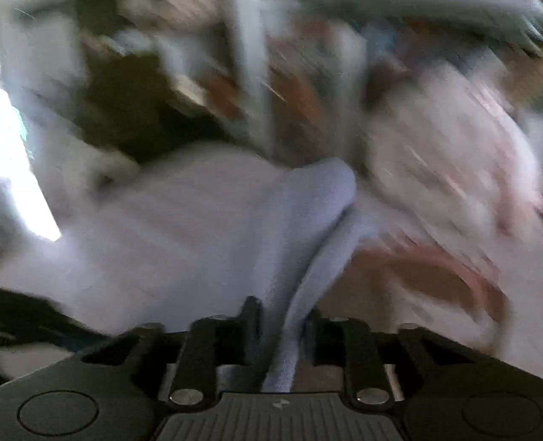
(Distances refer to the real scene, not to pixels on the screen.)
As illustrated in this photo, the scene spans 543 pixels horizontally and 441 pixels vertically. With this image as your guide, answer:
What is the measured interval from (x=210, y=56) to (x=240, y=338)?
980mm

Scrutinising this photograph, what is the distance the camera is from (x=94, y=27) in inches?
57.86

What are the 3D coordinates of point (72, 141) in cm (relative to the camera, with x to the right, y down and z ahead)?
(-52.8, -21.3, 70.0)

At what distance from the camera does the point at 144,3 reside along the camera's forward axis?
3.445ft

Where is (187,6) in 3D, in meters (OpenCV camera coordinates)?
(-0.175, -0.444, 0.530)

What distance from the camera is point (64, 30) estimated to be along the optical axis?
1.635 meters

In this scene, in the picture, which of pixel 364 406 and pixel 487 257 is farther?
pixel 487 257

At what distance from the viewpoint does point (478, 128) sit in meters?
0.262

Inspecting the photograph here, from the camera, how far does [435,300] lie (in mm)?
245

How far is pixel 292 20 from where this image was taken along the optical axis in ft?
1.905

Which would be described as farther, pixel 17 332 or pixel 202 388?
pixel 17 332

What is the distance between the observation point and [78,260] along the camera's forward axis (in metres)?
0.397

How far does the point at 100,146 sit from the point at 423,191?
0.668 m

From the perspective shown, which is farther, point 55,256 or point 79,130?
point 79,130

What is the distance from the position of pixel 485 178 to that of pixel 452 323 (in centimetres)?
16.0

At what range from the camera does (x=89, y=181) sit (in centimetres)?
61.7

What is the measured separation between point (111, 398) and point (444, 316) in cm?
25.5

